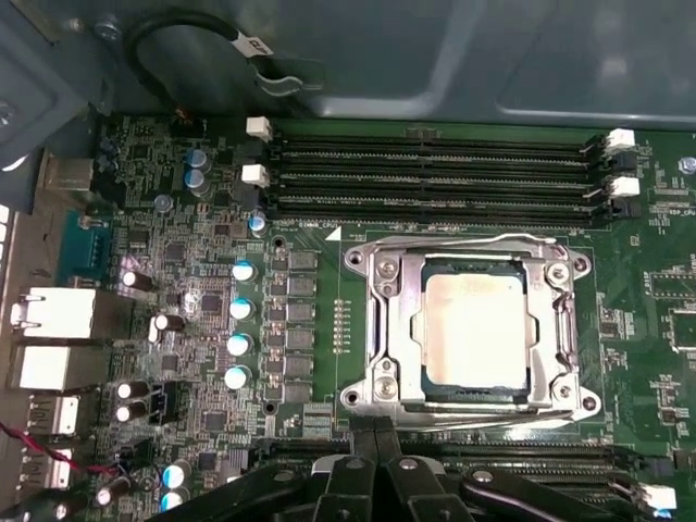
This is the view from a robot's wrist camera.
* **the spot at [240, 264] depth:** 0.169 metres
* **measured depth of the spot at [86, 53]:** 0.134 metres
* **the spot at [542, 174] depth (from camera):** 0.183 metres
